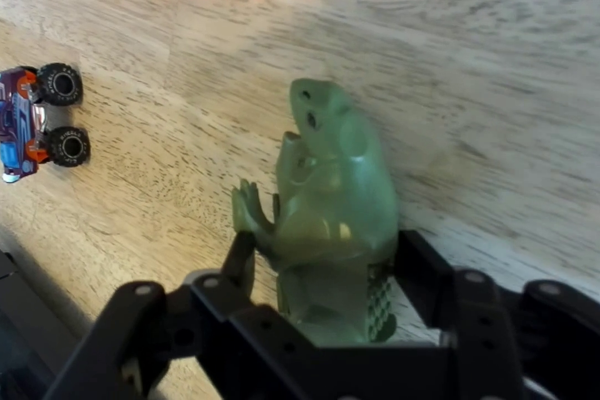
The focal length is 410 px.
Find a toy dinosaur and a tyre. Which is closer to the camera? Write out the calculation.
Toy dinosaur: at (328, 242), depth ≈ 14.2 cm
Tyre: at (59, 82), depth ≈ 26.5 cm
Compare the depths: 14.2 < 26.5
Answer: toy dinosaur
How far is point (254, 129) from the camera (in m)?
0.203
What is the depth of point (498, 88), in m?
0.141
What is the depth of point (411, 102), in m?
0.158
